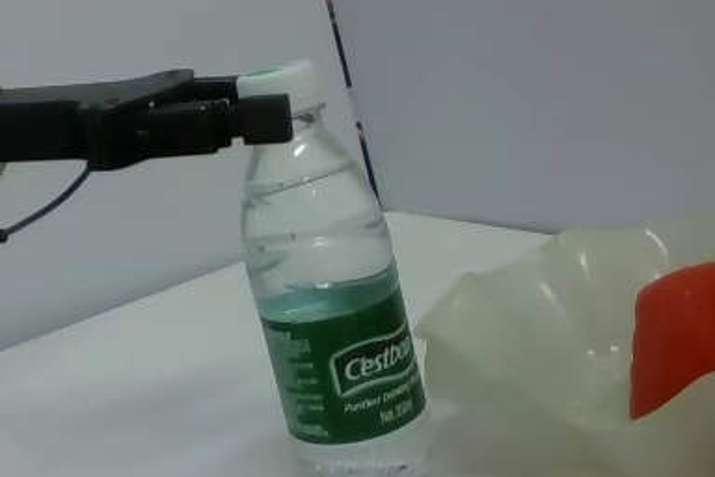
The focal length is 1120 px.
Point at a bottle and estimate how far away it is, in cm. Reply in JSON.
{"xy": [323, 271], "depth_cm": 44.0}
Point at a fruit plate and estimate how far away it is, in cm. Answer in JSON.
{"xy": [529, 340], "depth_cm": 52.7}
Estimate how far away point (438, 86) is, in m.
0.845
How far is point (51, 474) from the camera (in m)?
0.580
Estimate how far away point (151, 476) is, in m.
0.545
